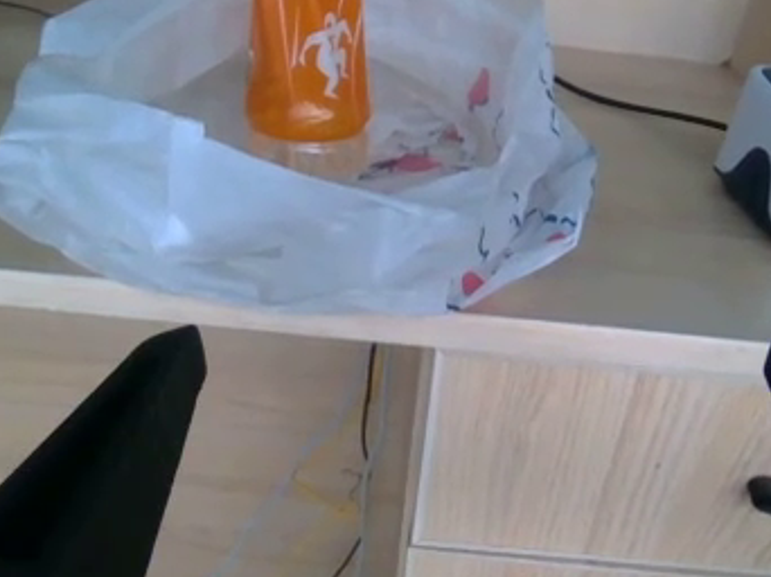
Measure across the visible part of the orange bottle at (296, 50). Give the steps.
Actual size ≈ 5.7 cm
Endpoints: (253, 50), (364, 50)
Apparent size = 364 - 253 = 111 px
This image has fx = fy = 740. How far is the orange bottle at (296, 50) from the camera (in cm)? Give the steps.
Depth = focal length · actual size / apparent size = 740 · 5.7 / 111 = 38.0 cm
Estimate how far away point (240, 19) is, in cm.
39.7
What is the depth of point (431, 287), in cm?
26.4
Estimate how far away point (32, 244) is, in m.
0.319
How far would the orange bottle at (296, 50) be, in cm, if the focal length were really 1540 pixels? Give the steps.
Depth = focal length · actual size / apparent size = 1540 · 5.7 / 111 = 79.1 cm
